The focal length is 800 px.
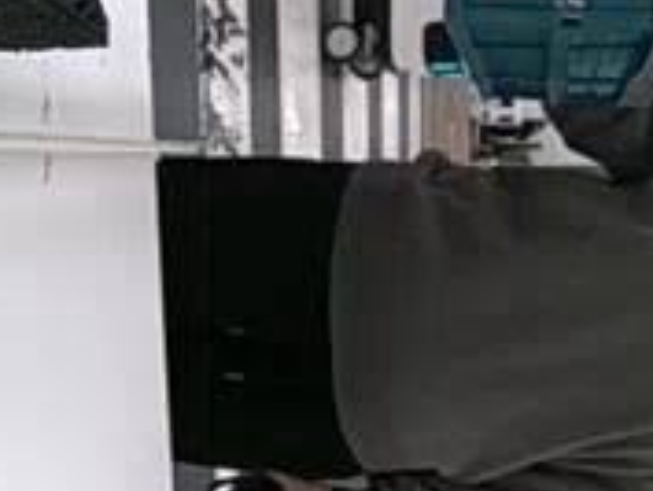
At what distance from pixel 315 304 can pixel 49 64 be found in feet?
1.255

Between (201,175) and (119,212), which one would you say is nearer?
(119,212)

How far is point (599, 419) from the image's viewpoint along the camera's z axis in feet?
2.549

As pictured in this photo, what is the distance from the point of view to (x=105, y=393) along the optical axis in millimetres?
585

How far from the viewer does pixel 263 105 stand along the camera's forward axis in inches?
119.38

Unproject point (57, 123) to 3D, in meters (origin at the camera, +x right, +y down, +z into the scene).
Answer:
(-0.175, -0.079, 0.548)

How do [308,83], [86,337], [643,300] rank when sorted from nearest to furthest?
[86,337], [643,300], [308,83]

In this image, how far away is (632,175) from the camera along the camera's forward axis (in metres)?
0.827

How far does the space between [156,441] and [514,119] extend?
9.294 m

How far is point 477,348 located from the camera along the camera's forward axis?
2.562ft

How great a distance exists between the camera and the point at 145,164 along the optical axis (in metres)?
0.645

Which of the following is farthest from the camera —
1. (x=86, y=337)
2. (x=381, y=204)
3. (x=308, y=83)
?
(x=308, y=83)

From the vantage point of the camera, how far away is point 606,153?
0.824 meters

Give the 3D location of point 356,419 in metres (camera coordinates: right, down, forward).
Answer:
(0.033, 0.183, 0.838)

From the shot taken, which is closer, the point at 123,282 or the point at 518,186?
the point at 123,282

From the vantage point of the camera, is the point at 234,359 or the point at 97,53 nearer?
the point at 97,53

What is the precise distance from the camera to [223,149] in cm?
267.0

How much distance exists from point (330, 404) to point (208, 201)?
258 millimetres

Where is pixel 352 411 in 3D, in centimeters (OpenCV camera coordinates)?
(2.9, 17.5, 83.6)

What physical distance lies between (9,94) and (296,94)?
296.1 centimetres

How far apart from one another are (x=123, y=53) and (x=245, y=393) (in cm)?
40.3

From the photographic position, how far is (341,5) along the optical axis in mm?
4030

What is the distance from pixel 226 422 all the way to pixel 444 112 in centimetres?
681.8
